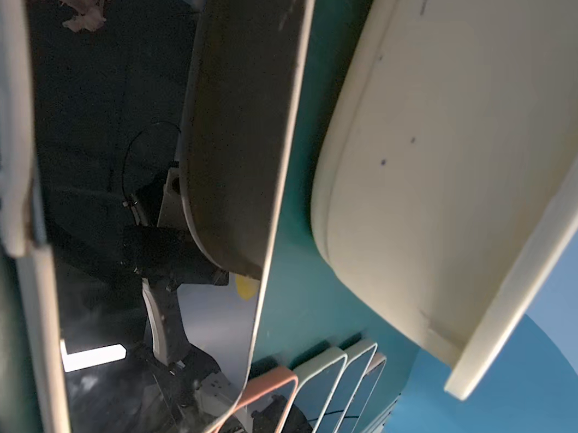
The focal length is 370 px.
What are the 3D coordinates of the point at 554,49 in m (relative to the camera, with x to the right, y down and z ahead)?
(0.055, -0.033, 0.099)

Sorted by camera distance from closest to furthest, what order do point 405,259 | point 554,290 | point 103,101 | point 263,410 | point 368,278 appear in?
point 103,101 < point 405,259 < point 368,278 < point 263,410 < point 554,290

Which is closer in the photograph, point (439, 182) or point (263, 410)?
point (439, 182)

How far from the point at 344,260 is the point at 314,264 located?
4.6cm

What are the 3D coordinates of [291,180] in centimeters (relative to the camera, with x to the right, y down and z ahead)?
(-0.1, -1.2, 14.6)

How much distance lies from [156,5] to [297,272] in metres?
0.13

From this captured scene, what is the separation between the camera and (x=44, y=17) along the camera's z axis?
5.9cm

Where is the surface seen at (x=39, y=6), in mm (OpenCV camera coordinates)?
(-42, -33, 58)

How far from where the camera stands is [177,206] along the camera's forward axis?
9.4 cm

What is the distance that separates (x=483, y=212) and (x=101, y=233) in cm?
9.3

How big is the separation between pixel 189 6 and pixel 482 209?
3.26 inches

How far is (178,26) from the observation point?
0.08 meters

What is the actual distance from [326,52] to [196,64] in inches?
2.40

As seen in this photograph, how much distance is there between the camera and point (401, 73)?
0.406ft

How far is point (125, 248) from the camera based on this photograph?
84mm

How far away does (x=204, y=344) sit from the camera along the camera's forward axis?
11.8 centimetres

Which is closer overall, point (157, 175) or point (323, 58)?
point (157, 175)

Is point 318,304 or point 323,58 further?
point 318,304

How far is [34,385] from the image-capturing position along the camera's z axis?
7.8cm

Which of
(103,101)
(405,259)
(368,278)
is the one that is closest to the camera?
(103,101)

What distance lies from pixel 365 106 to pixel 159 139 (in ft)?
0.24

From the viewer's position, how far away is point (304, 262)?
18.6 cm

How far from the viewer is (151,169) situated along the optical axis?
0.09 m
